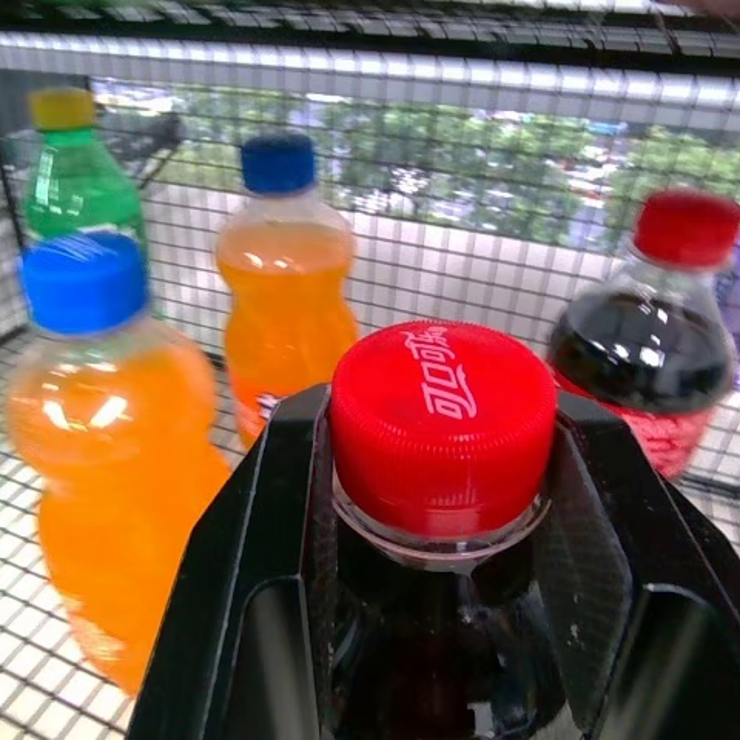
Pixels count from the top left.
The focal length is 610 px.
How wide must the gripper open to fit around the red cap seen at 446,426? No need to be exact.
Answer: 3 cm.
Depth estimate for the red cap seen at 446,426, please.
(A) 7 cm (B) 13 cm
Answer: A
